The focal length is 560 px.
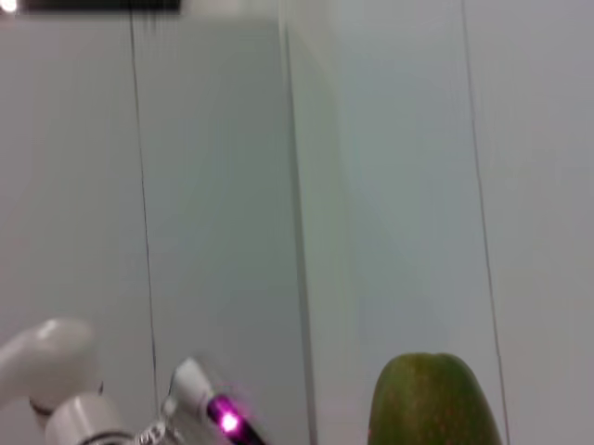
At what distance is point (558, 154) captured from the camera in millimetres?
497

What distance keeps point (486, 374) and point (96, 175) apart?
1.01 meters

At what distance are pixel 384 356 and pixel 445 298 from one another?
0.20m

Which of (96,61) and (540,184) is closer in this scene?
(540,184)

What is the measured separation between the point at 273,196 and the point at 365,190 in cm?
47.6

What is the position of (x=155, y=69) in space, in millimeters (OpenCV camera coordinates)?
(-351, -367, 1342)

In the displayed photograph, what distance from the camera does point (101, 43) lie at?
4.387 feet

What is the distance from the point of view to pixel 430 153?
69.5 centimetres

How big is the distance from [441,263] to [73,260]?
90.6 centimetres

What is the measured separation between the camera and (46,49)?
4.340 ft

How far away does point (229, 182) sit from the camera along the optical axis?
4.351 feet

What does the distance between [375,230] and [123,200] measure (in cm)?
69.2

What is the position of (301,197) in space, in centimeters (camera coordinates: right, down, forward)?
(-0.5, -6.0, 123.5)

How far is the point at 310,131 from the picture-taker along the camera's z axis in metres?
1.14

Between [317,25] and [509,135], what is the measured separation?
0.61 m

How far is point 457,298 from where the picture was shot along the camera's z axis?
2.139 ft

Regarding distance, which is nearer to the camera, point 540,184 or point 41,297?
point 540,184

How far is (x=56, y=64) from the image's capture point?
1.32 metres

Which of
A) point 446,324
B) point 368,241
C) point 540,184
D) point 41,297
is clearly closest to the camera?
point 540,184

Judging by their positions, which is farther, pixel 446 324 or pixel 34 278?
pixel 34 278

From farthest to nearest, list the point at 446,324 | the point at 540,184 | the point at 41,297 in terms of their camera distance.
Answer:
the point at 41,297 → the point at 446,324 → the point at 540,184

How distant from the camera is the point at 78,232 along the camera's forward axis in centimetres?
128.4

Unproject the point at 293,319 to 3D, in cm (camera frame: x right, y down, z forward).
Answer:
(-2.2, 22.0, 129.6)
